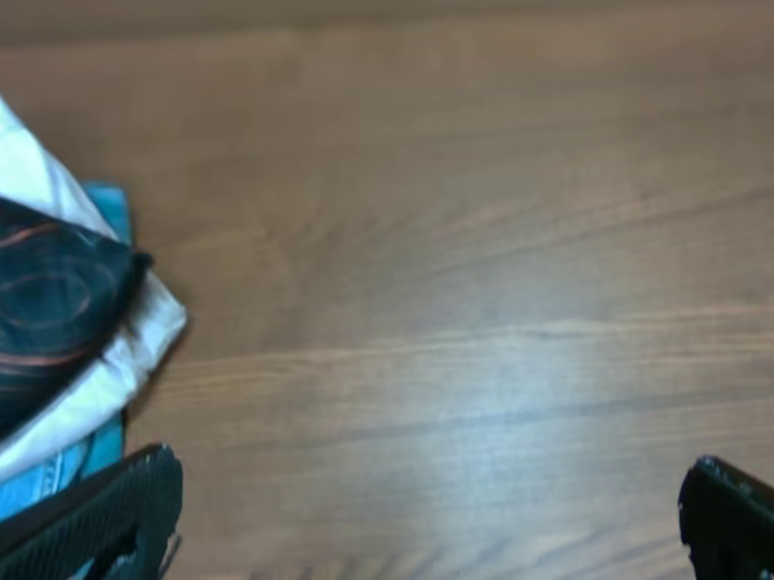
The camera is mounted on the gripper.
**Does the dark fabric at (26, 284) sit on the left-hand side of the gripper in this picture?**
Yes.

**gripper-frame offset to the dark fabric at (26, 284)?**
0.256 m to the left / 0.070 m down / 0.224 m forward.

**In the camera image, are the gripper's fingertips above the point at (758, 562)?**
Yes.

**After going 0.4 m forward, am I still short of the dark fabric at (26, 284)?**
No.

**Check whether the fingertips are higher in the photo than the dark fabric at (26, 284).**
No.

